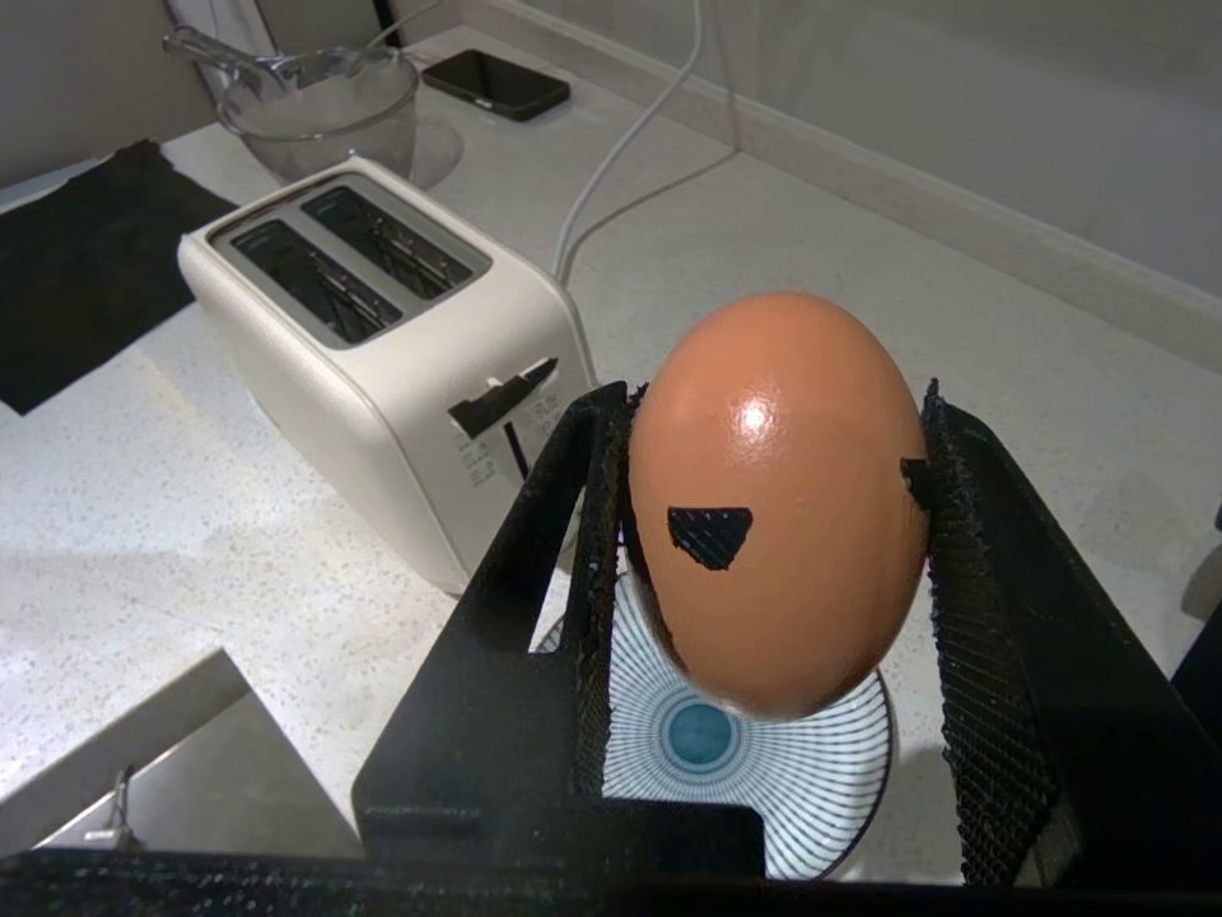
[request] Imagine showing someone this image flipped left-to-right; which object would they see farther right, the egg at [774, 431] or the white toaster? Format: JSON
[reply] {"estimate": "the white toaster"}
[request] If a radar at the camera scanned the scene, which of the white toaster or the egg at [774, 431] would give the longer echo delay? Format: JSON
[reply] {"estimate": "the white toaster"}
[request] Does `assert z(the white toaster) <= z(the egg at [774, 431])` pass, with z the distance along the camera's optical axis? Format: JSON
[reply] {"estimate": "no"}
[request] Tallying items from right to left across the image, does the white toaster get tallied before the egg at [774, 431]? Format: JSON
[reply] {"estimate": "no"}
